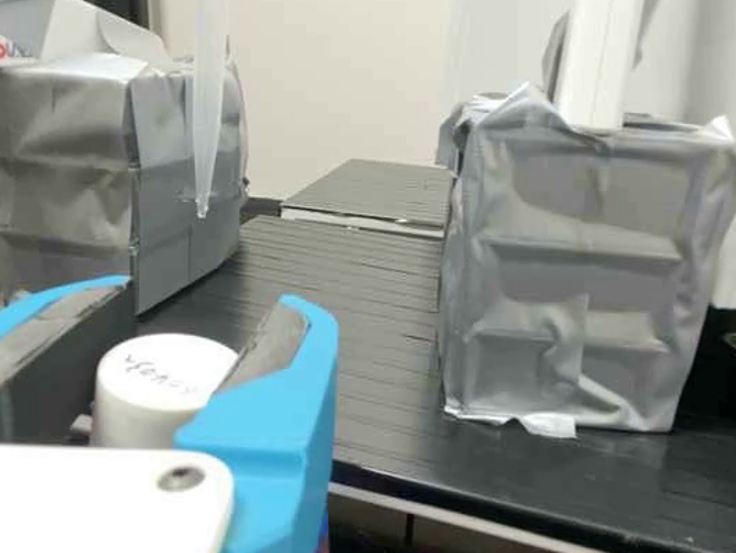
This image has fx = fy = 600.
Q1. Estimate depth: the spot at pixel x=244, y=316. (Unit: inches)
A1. I'd say 12.2 in.

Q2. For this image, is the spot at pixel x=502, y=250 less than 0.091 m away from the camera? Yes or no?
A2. no

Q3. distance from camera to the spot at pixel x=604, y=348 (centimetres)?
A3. The depth is 22.4 cm.

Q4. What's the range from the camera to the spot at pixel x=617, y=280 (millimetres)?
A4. Its depth is about 215 mm.

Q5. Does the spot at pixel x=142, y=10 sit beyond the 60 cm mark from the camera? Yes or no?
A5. yes

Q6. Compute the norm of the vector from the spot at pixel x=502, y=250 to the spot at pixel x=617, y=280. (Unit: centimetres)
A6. 4.2 cm or so.

